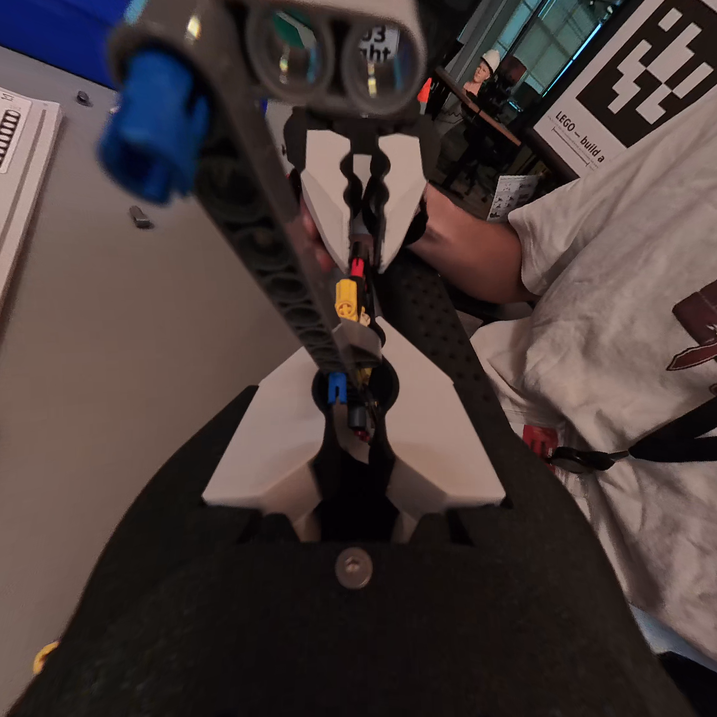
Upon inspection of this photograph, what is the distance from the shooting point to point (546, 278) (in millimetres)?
384

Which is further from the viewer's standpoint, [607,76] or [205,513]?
[607,76]

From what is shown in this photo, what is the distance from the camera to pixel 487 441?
7.7cm

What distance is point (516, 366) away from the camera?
0.364 metres

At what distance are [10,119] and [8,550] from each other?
0.287 metres

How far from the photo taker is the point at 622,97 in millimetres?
509

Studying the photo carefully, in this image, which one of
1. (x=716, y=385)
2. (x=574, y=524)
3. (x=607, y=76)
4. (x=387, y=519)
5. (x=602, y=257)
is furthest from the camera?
(x=607, y=76)

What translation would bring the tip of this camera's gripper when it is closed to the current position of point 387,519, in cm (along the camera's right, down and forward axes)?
(1.8, 11.5, 3.6)

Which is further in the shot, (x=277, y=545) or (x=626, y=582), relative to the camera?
(x=626, y=582)

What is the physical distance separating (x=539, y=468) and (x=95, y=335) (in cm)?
21.6

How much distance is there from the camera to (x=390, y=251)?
139 mm

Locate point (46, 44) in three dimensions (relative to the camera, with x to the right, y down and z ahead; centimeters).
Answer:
(-26.9, -27.0, 25.9)

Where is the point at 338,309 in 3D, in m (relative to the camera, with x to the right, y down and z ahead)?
(-0.007, -0.016, 0.101)

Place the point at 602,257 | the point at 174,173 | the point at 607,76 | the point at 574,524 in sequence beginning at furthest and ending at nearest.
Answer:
the point at 607,76, the point at 602,257, the point at 574,524, the point at 174,173

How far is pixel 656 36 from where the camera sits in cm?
46.8

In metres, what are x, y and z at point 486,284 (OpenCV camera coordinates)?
(0.176, -0.102, 0.415)

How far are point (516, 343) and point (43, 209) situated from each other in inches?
18.60

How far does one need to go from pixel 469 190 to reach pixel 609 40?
3651 mm

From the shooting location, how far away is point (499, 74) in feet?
9.030

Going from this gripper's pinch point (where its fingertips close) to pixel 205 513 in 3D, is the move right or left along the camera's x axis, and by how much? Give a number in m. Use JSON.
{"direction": "left", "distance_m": 0.031}

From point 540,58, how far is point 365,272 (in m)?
7.008

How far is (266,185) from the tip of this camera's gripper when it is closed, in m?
0.116

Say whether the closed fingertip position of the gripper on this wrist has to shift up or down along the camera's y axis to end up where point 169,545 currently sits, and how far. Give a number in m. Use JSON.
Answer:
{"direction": "down", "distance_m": 0.049}

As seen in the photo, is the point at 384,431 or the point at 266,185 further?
the point at 384,431

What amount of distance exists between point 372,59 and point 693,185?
34.5cm

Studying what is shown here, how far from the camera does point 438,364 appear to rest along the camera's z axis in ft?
0.892

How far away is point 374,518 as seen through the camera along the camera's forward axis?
18.6 centimetres
